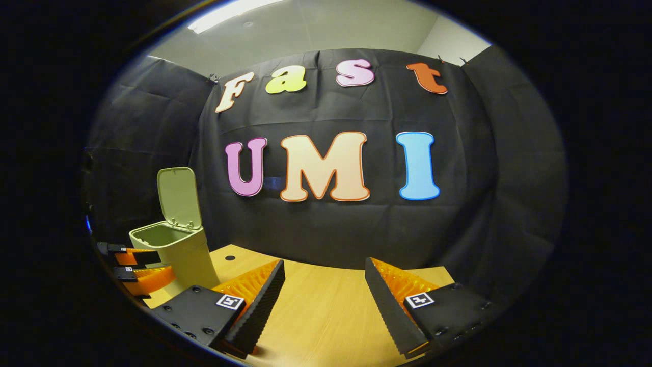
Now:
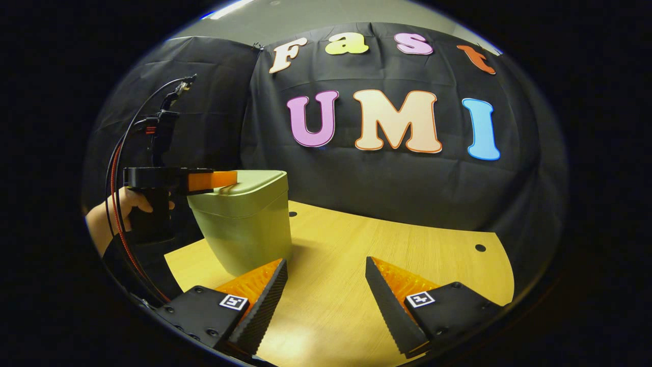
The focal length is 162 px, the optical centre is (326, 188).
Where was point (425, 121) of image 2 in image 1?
[351, 166]
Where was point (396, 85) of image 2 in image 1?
[325, 127]
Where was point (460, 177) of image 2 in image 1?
[392, 222]
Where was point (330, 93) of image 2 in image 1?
[260, 140]
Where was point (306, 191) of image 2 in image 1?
[243, 239]
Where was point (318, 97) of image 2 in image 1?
[249, 144]
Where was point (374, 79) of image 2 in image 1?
[304, 122]
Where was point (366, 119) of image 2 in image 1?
[291, 169]
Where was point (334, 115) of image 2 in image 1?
[262, 164]
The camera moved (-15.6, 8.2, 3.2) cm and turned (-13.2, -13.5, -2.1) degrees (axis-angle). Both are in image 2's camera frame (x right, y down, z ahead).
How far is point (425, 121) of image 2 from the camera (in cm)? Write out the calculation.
Match in image 1: (351, 166)
Lens distortion: too large to triangulate
Depth by eye ≈ 51.8 cm
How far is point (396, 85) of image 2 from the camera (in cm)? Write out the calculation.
Match in image 1: (325, 127)
Lens distortion: too large to triangulate
Depth by eye ≈ 52.0 cm
